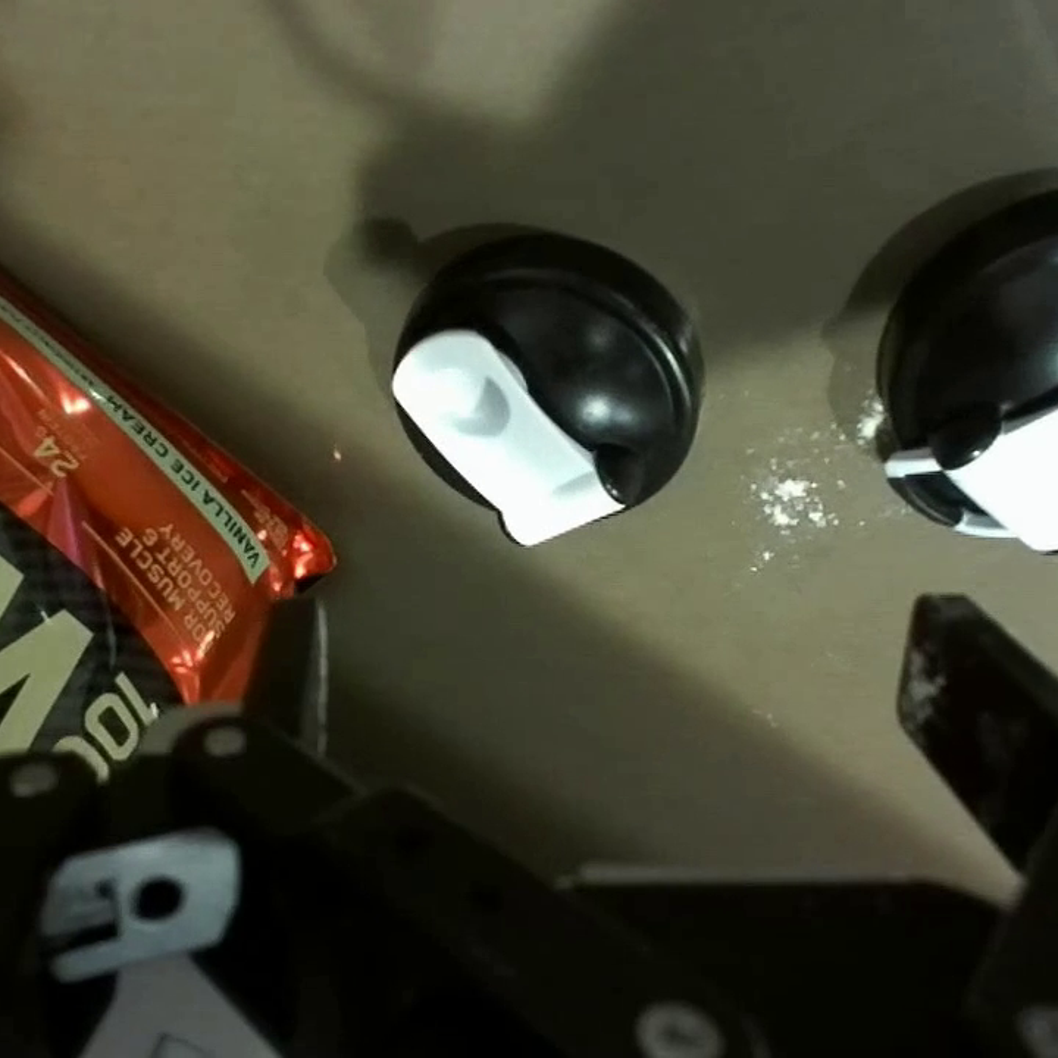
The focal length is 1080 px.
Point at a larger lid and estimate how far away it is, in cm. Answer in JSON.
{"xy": [1051, 288], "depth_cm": 25.8}
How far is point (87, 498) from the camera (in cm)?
34.3
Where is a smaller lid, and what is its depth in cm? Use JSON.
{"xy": [601, 316], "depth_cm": 30.1}
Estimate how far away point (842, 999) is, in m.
0.08
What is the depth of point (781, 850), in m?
0.46
